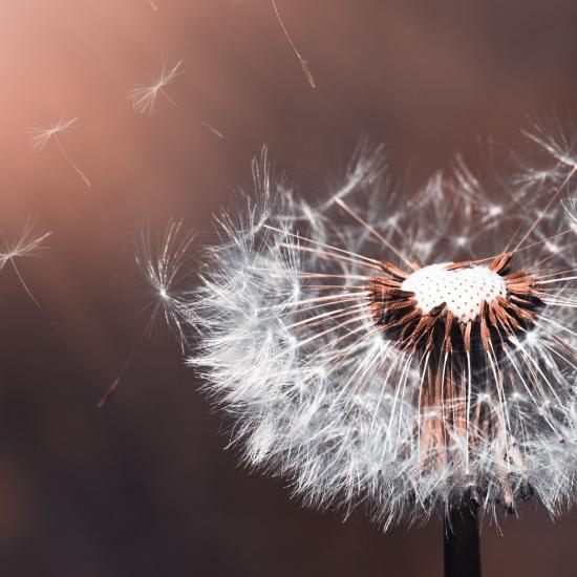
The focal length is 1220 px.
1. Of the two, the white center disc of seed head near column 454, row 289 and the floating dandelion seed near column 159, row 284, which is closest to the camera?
the white center disc of seed head
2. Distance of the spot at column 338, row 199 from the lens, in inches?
about 4.7 inches
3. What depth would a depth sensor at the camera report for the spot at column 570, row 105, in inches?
about 5.0 inches
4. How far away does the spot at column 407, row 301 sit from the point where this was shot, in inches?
about 3.7 inches
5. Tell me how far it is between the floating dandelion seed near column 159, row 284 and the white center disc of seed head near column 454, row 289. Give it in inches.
about 1.4 inches
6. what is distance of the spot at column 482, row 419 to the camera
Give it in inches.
about 3.7 inches
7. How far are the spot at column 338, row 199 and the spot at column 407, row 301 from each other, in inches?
about 1.1 inches
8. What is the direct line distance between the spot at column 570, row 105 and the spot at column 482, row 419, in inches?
about 1.8 inches
